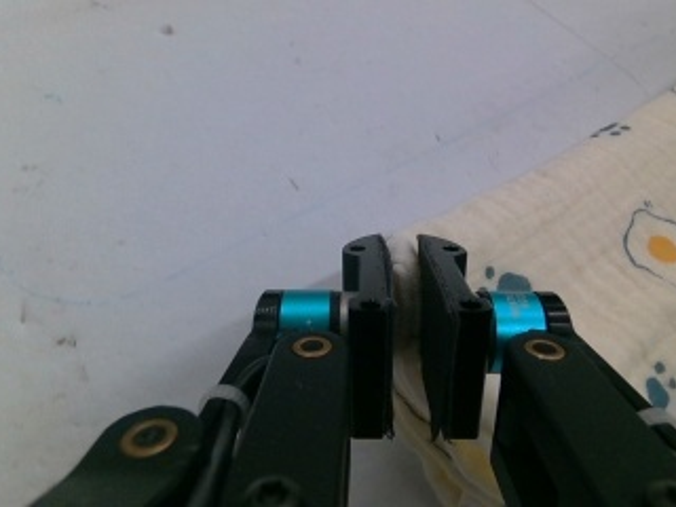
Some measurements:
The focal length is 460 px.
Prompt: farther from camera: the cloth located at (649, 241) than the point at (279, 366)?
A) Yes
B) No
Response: A)

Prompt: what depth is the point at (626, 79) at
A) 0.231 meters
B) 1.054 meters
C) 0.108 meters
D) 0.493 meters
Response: A)

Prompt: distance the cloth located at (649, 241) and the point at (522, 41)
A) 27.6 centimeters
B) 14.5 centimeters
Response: B)

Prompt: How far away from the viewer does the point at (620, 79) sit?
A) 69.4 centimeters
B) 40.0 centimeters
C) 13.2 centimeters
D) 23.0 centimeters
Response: D)

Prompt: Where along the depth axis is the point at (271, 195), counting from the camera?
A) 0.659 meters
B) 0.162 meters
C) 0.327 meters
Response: B)

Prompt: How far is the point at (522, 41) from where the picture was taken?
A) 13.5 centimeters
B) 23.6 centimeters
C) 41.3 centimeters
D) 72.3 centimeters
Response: B)

